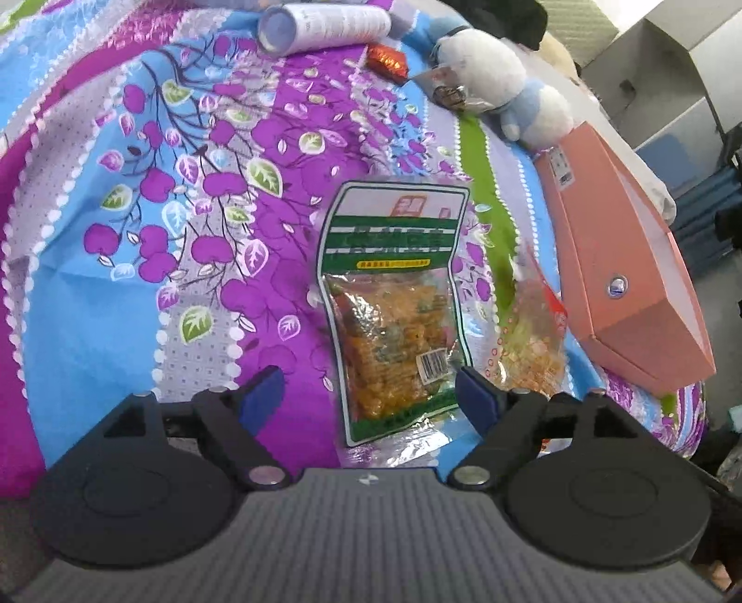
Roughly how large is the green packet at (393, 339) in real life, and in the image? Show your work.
Physical size ≈ 13.2 cm
Edges: (392, 182), (395, 431)
Size in pixels = sqrt((395 - 392)^2 + (431 - 182)^2) = 249 px
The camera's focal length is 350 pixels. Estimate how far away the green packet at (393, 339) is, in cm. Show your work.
Depth = focal length * physical size / size in pixels = 350 * 13.2 / 249 = 18.6 cm
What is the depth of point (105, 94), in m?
0.125
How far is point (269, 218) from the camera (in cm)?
20.0
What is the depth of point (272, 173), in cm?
21.2
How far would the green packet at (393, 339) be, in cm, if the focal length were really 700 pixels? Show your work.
Depth = focal length * physical size / size in pixels = 700 * 13.2 / 249 = 37.1 cm
